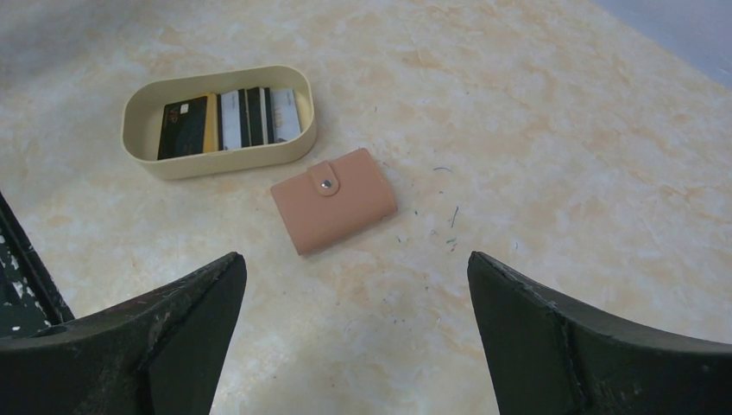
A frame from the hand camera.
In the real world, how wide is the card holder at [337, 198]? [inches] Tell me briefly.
The card holder at [337, 198]: about 4.1 inches.
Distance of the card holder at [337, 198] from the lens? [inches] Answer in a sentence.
It's about 14.0 inches away.
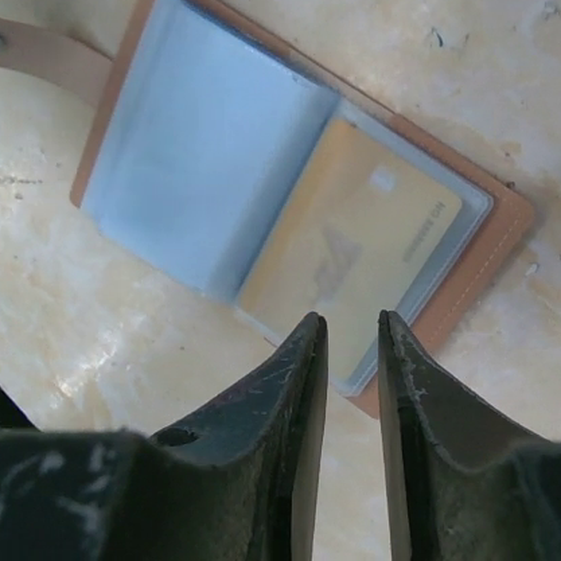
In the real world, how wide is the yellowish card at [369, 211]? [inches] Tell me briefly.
The yellowish card at [369, 211]: about 2.1 inches.
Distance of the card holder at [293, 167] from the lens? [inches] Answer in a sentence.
It's about 8.1 inches away.
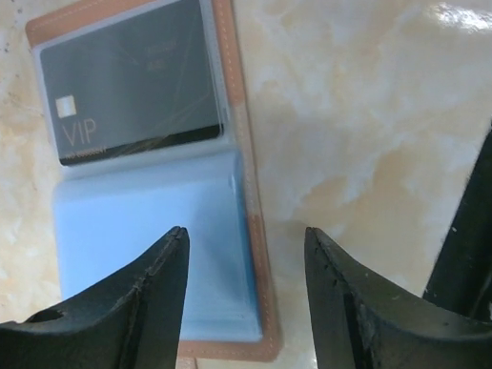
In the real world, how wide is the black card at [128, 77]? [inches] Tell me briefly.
The black card at [128, 77]: about 2.1 inches.
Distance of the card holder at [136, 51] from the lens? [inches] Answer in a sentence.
It's about 6.5 inches away.
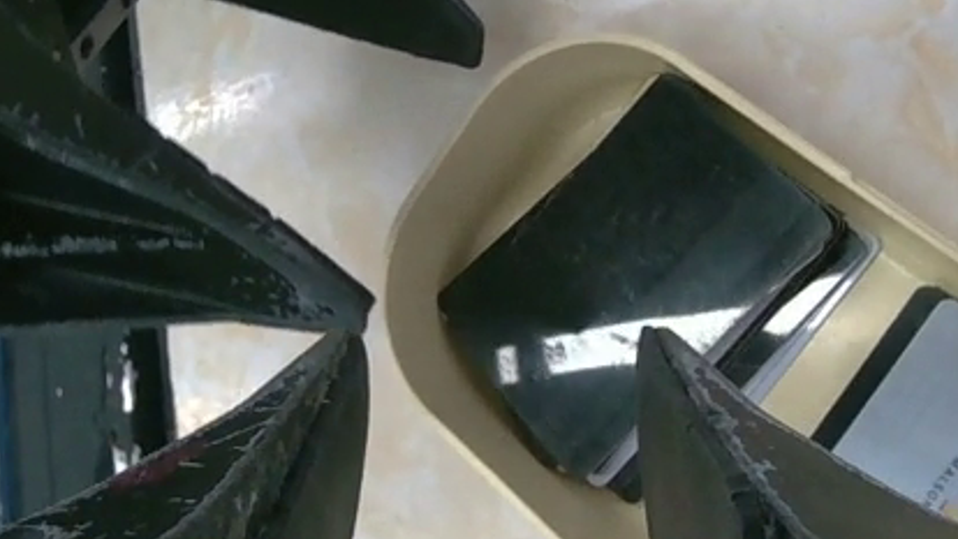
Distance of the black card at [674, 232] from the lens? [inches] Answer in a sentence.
It's about 9.2 inches away.
